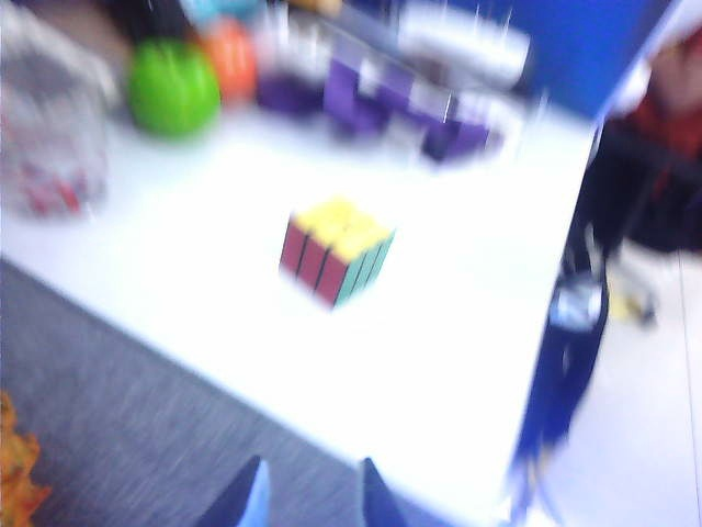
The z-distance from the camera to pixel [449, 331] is 38.0 cm.
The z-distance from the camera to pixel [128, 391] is 26.0 cm.
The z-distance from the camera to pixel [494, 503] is 29.1 cm.
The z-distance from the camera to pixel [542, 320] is 41.7 cm.
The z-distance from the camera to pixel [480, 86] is 62.1 cm.
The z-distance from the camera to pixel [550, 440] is 122.1 cm.
